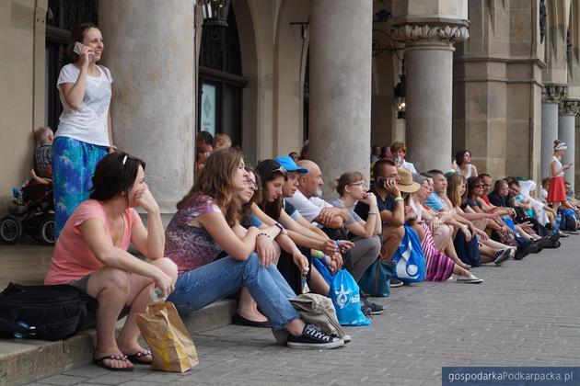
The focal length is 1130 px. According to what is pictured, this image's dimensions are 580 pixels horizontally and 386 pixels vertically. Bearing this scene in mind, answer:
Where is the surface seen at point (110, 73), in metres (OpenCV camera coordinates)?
(-1.25, -0.84, 7.90)

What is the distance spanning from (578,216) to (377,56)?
22.1 feet

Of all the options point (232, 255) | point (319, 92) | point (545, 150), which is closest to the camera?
point (232, 255)

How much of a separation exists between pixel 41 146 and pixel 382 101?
1831 centimetres

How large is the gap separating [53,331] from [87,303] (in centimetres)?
22

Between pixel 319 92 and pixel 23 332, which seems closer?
pixel 23 332

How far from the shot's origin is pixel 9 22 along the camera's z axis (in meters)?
12.9

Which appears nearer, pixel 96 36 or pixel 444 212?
pixel 96 36

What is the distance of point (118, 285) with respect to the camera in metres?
5.81

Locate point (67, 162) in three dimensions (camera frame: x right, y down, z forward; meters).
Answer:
(-1.37, -0.19, 6.97)

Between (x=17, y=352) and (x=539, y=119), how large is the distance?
728 inches

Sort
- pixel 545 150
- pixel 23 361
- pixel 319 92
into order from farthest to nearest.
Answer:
1. pixel 545 150
2. pixel 319 92
3. pixel 23 361

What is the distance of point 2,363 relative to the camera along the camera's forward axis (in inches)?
207

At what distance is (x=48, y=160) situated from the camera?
1271cm

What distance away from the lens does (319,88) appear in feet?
38.8

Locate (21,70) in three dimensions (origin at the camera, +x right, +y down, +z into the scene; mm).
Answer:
(-3105, -1422, 13094)

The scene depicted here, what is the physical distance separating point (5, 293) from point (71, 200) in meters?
1.35

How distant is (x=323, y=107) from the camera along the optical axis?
1182 centimetres

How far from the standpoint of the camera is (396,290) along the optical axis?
34.1 feet

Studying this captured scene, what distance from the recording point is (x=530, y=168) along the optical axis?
21984 millimetres

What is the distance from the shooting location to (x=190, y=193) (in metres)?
7.00

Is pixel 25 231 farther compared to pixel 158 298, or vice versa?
pixel 25 231

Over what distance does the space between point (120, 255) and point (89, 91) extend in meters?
1.62
